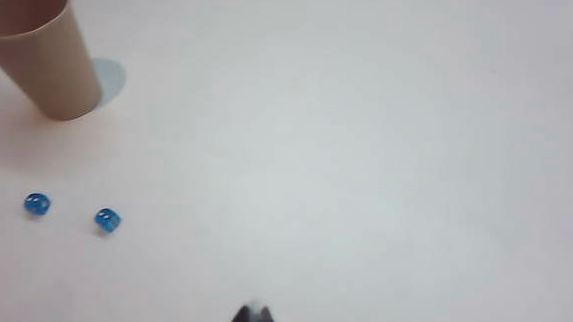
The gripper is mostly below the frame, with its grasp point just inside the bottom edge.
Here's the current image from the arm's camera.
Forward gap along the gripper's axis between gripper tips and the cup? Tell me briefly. 243 mm ahead.
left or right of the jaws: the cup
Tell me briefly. left
